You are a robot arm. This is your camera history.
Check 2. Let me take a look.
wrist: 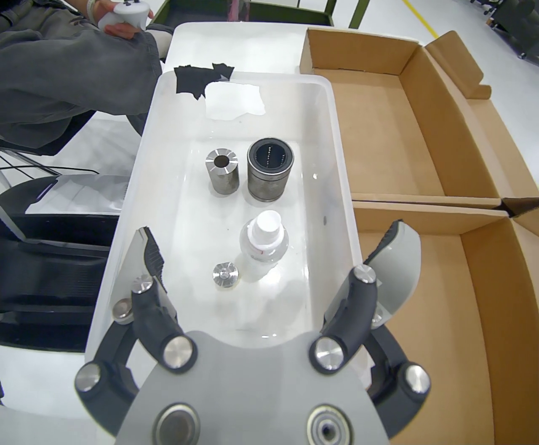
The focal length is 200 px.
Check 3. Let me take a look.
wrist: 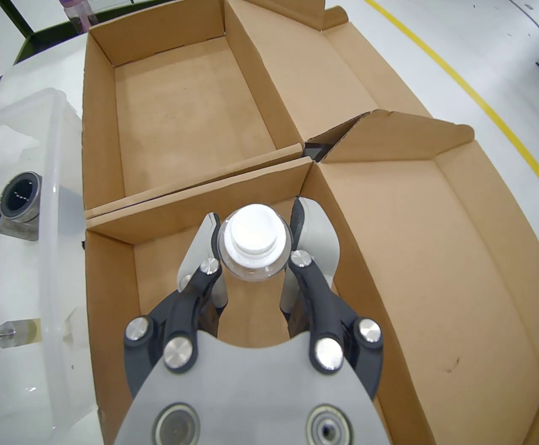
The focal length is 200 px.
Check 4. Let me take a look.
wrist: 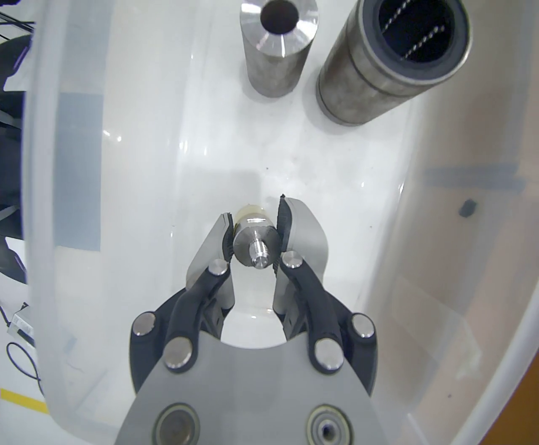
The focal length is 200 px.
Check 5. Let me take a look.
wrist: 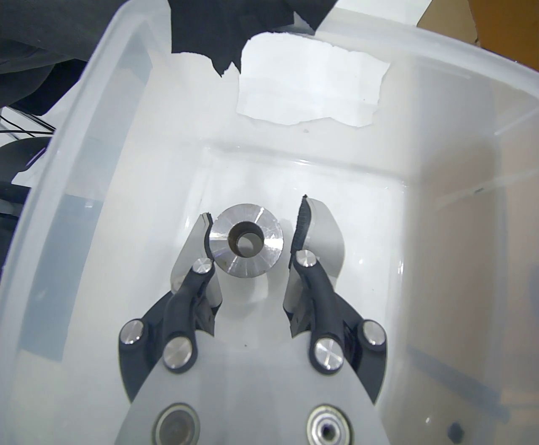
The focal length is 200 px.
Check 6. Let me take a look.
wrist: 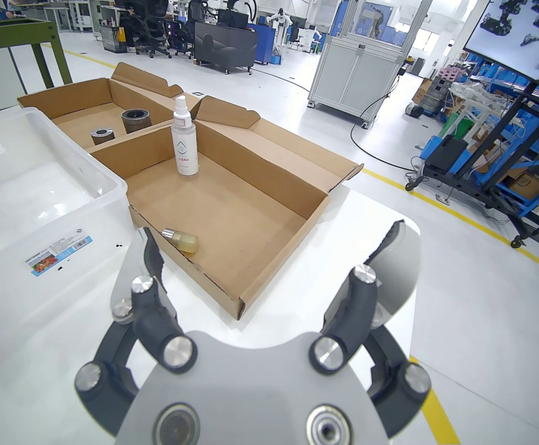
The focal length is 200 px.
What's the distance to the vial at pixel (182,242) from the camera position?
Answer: 28.0 cm
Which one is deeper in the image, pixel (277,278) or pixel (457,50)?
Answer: Pixel (457,50)
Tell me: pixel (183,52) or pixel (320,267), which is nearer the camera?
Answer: Pixel (320,267)
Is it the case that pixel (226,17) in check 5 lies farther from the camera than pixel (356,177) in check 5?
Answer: No
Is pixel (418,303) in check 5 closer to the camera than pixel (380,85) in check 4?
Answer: No
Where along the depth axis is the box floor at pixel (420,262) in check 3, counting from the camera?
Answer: 17.3 cm
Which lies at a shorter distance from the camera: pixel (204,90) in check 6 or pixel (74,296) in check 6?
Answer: Pixel (74,296) in check 6
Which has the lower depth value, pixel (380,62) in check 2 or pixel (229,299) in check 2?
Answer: Pixel (229,299) in check 2
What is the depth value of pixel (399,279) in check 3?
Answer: 15.8 cm
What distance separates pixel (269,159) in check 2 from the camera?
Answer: 24.1 cm
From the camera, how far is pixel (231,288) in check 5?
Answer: 14.6 cm
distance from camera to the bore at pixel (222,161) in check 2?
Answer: 24.7 cm
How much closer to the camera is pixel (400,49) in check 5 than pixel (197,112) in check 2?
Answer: 19.5 cm
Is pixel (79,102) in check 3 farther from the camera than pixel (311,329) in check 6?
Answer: Yes
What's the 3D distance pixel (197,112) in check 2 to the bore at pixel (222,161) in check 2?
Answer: 8.5 cm
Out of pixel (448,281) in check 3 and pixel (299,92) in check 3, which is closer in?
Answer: Pixel (448,281) in check 3
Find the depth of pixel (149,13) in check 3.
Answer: 28.4 cm
